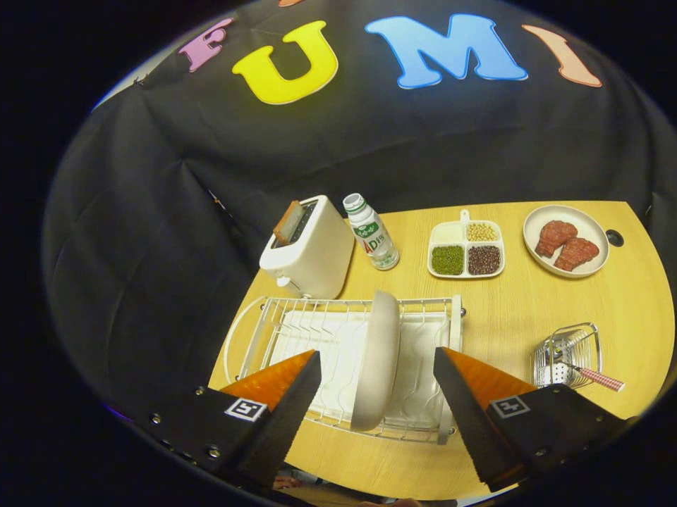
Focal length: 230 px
Which one is more in the foreground, the spot at pixel column 332, row 305 or the toaster at column 307, row 248?
A. the toaster at column 307, row 248
B. the spot at pixel column 332, row 305
Answer: A
Which one is more in the foreground, the spot at pixel column 406, row 156 or the spot at pixel column 252, row 249?
A. the spot at pixel column 406, row 156
B. the spot at pixel column 252, row 249
Answer: A
Which one is more in the foreground, the spot at pixel column 476, row 422 or the spot at pixel column 368, row 236?
A. the spot at pixel column 368, row 236
B. the spot at pixel column 476, row 422
Answer: B
